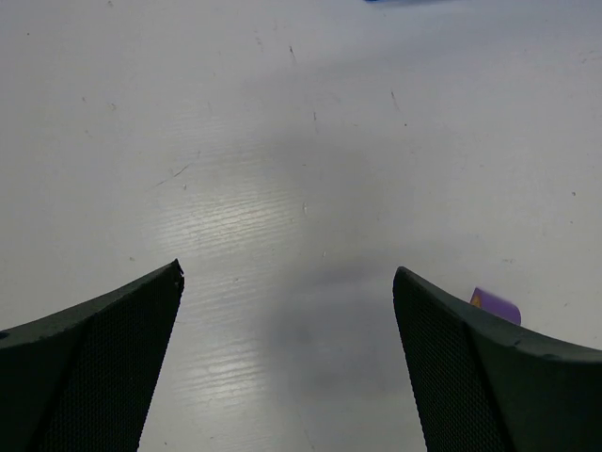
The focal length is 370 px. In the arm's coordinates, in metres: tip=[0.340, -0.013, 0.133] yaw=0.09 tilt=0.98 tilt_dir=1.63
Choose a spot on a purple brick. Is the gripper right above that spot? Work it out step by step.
Purple brick: at (497, 305)
Spot straight below the gripper: (286, 268)
Gap right in the picture: about 0.161 m
Gap up in the picture: about -0.027 m
Picture right, in the arm's axes = (cos(yaw), sin(yaw)) = (cos(0.09), sin(0.09)) = (0.996, 0.090)
Picture up, in the arm's axes = (-sin(yaw), cos(yaw)) = (-0.090, 0.996)
Move = gap right * picture right + gap up * picture up = 0.161 * (0.996, 0.090) + (-0.027) * (-0.090, 0.996) = (0.163, -0.012) m
Target = tip + move = (0.340, -0.013) + (0.163, -0.012) = (0.503, -0.025) m
Length of the move = sqrt(0.163^2 + (-0.012)^2) = 0.163 m
Lined up (within 0.02 m)? 0.163 >= 0.02, so no
